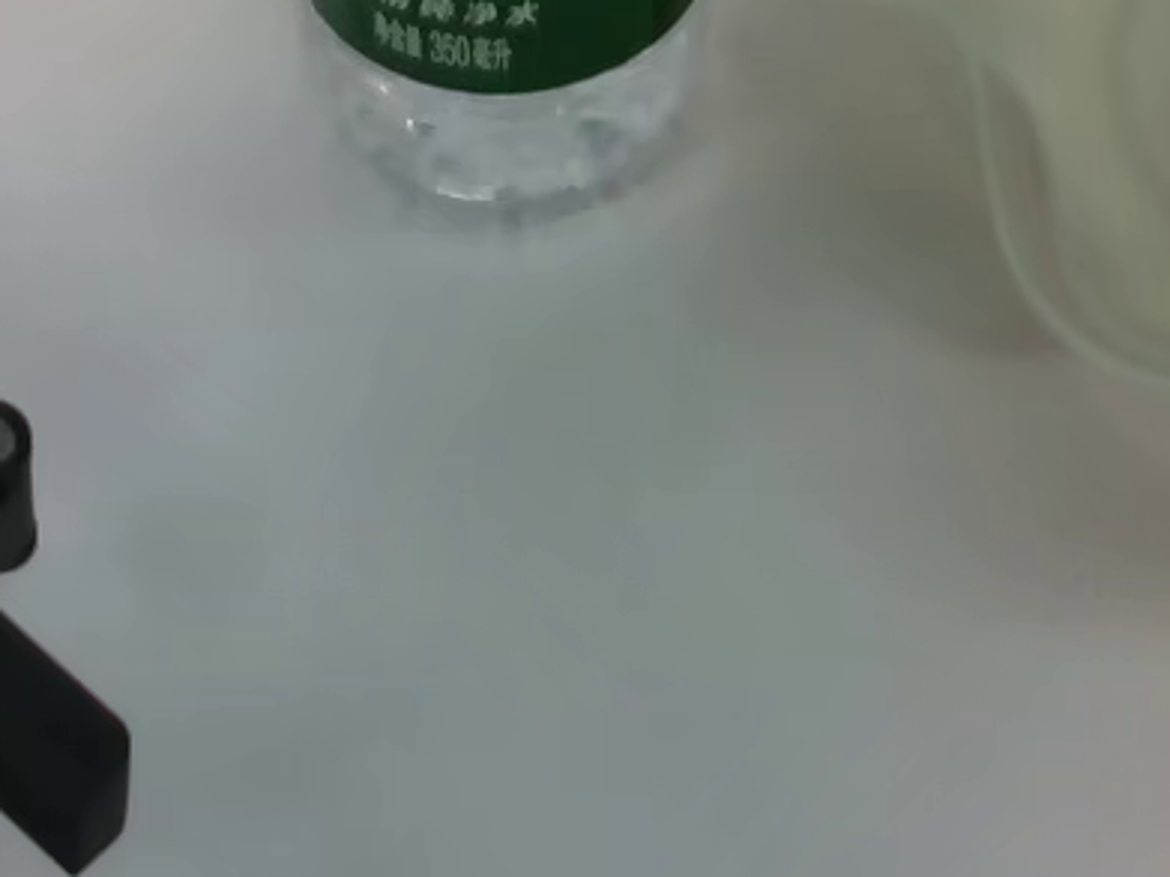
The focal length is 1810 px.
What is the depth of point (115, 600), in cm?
24.9
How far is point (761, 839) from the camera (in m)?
0.23
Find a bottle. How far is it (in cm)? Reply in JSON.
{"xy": [510, 79], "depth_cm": 24.3}
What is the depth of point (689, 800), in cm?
23.4
